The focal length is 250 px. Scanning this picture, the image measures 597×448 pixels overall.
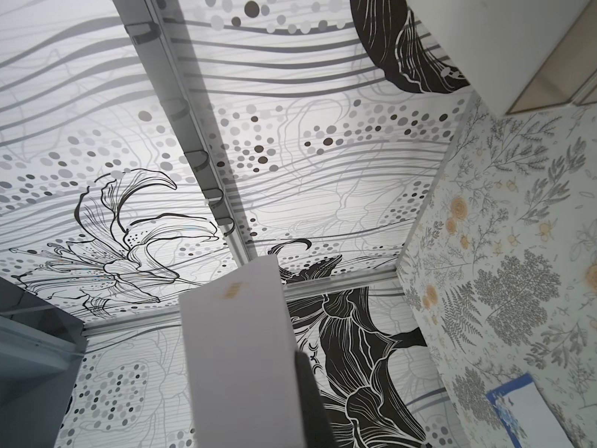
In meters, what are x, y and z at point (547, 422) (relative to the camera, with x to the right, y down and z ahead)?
(0.327, 0.243, 0.336)

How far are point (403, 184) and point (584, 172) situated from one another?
0.927 ft

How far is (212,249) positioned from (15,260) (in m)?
0.390

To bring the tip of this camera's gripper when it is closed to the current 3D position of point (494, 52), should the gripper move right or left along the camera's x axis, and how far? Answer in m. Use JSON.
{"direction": "right", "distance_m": 0.132}

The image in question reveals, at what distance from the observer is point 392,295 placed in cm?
76.5

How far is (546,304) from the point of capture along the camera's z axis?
313 millimetres

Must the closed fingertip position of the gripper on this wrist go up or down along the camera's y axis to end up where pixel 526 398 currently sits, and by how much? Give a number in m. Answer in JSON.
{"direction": "down", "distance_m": 0.180}

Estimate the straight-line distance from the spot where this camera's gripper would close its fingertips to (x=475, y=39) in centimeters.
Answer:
23.4

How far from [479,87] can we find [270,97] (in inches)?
10.06

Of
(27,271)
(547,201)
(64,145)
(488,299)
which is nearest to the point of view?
(547,201)

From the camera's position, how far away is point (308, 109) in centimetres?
38.0

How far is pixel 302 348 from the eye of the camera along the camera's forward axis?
2.289ft

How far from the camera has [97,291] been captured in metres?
0.627

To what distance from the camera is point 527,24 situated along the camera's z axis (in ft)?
0.484

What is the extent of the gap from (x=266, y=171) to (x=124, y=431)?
2.264ft

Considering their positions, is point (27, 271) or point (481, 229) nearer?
point (481, 229)

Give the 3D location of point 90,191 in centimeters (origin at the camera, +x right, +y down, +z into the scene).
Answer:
(-35.0, -5.1, 41.4)

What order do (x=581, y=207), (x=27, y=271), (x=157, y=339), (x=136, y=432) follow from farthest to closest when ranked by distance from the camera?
(x=157, y=339) → (x=136, y=432) → (x=27, y=271) → (x=581, y=207)

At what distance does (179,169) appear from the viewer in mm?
414

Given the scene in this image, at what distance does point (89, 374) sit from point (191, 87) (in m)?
0.793

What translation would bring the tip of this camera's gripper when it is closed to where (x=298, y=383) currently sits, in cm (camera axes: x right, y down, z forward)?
(0.1, -0.6, -1.9)

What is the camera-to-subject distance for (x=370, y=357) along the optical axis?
67.5 cm

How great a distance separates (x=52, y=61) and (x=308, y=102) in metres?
0.311

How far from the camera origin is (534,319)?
33.3 centimetres

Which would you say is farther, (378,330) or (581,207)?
(378,330)

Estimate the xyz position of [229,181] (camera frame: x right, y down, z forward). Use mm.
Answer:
(-125, -72, 452)

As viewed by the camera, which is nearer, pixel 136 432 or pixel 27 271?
pixel 27 271
